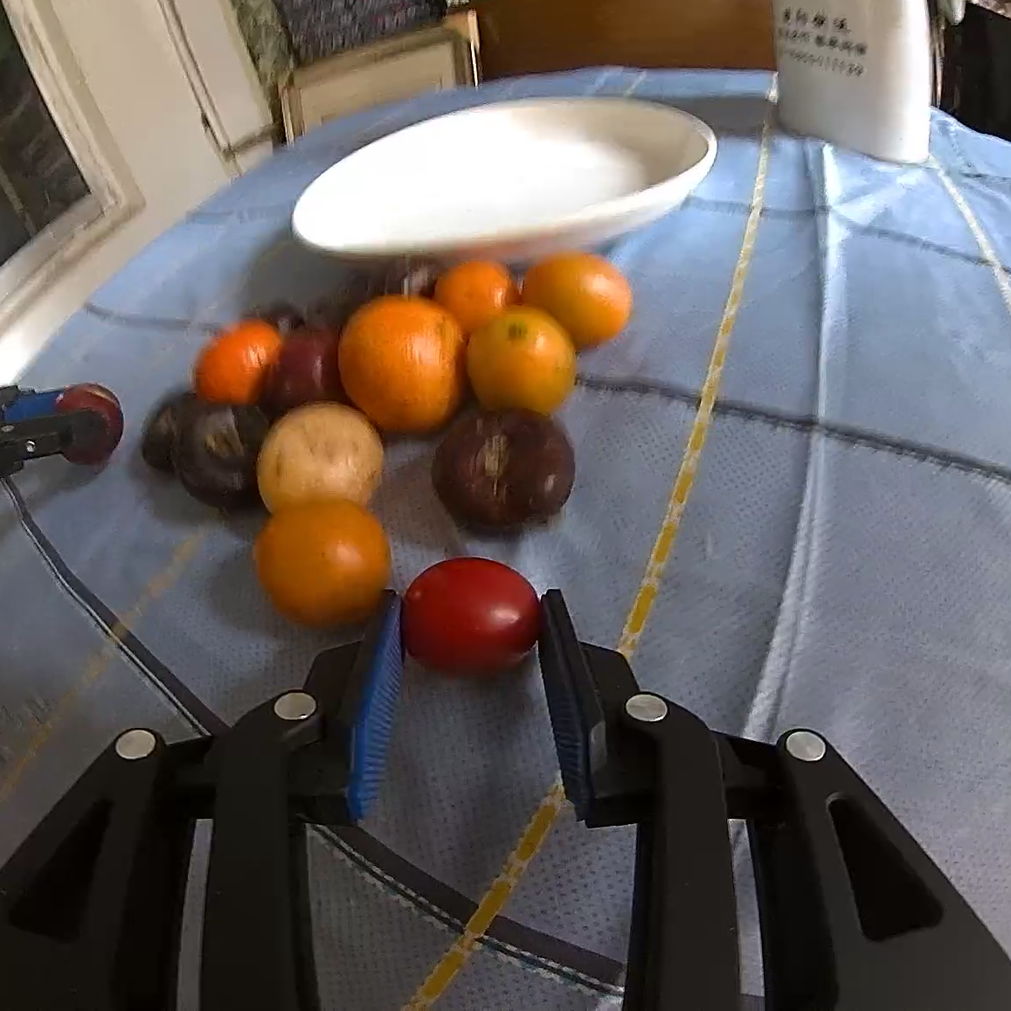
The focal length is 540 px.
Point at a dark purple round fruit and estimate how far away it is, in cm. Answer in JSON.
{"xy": [502, 467], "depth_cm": 15.1}
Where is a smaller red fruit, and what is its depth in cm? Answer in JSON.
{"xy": [472, 616], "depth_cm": 11.1}
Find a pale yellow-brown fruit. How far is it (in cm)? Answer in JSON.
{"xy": [319, 454], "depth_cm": 15.7}
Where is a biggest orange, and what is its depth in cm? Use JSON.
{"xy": [402, 363], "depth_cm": 16.7}
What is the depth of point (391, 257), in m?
0.22
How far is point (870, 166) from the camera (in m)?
0.27
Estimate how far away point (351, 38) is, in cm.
116.2
